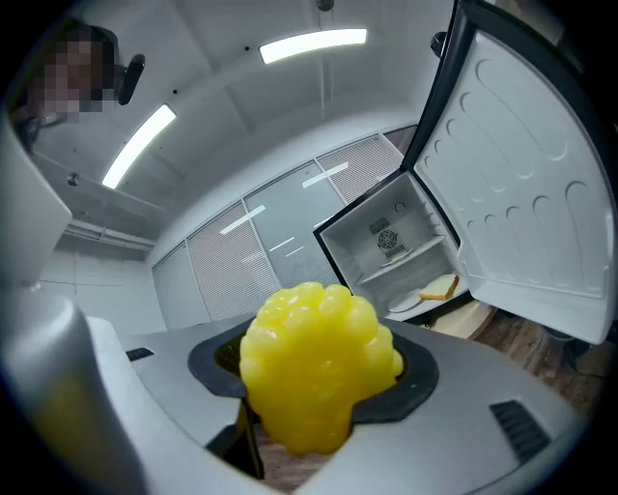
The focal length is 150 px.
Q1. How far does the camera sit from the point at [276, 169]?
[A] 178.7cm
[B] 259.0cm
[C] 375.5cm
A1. A

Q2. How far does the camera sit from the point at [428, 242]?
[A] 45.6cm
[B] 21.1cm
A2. A

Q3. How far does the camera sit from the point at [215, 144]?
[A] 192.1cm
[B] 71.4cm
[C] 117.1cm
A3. A

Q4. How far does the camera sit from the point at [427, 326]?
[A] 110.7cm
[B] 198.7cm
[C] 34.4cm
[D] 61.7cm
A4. C

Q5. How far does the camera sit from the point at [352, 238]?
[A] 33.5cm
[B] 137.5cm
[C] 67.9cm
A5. C

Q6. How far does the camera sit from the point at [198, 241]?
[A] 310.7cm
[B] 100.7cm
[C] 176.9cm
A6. C

